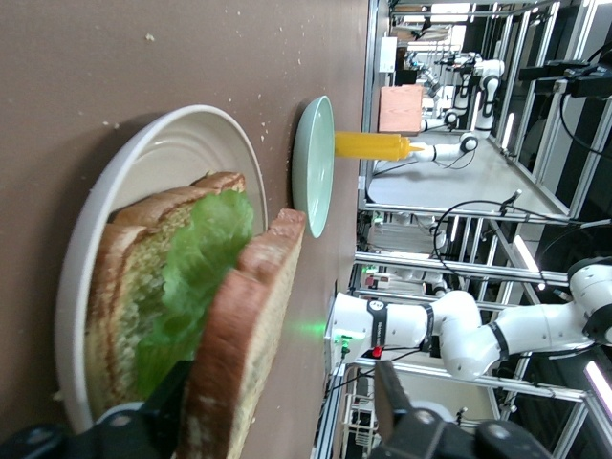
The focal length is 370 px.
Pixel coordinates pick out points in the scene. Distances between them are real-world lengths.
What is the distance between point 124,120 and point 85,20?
0.137 ft

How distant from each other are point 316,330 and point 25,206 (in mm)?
710

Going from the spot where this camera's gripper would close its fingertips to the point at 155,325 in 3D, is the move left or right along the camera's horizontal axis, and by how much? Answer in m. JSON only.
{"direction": "left", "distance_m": 0.053}

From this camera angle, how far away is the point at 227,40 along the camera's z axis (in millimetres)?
268

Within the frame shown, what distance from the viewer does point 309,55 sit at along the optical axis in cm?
51.3

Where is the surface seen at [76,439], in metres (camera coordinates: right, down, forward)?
(-0.068, 0.060, 0.107)

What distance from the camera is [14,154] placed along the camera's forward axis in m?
0.124

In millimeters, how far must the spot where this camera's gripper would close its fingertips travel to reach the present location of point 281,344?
357

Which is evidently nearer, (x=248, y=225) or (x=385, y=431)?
(x=385, y=431)

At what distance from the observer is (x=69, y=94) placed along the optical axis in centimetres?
14.3

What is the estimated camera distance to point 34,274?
13.5 centimetres

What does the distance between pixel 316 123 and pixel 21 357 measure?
0.473 meters

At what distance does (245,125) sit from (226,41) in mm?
68

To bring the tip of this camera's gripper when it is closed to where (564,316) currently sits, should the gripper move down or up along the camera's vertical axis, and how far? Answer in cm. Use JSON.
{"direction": "down", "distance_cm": 14.3}

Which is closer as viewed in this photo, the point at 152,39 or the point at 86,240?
the point at 86,240

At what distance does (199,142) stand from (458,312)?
0.928m

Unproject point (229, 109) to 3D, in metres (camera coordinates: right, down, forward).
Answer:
(-0.061, -0.095, 0.282)

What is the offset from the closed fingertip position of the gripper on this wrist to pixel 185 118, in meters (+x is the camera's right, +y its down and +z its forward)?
(-0.056, -0.124, 0.032)

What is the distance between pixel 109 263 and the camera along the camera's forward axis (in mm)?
144

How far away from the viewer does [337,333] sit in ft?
3.256

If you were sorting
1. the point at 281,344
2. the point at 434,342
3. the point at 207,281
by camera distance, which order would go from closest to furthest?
the point at 207,281, the point at 281,344, the point at 434,342

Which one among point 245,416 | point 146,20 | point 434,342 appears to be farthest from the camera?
point 434,342

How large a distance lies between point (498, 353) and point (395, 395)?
37.74 inches

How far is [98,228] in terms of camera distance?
0.130m

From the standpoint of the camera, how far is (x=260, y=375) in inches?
5.95

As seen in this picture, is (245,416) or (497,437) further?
(245,416)

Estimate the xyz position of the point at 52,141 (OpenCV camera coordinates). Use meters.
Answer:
(-0.096, -0.035, 0.138)
